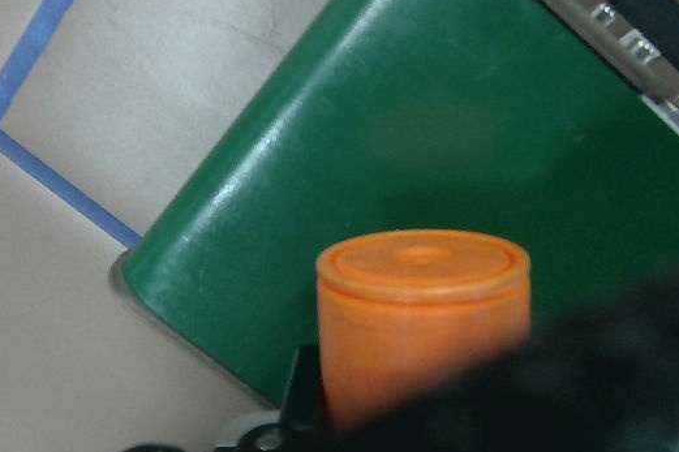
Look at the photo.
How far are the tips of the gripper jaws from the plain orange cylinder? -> 1.9 in
